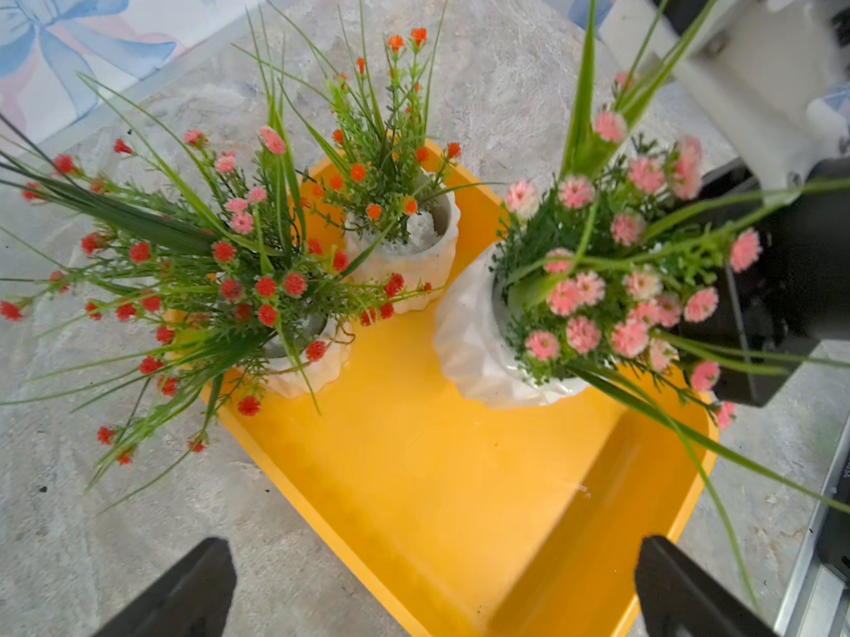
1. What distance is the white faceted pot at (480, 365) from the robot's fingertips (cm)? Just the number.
13.4
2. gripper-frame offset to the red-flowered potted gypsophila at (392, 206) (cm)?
left 2.6; up 2.8; forward 18.9
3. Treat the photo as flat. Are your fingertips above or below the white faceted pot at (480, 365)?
below
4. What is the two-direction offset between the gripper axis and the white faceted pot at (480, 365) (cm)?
right 2.4; down 3.7
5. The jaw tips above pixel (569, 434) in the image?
no
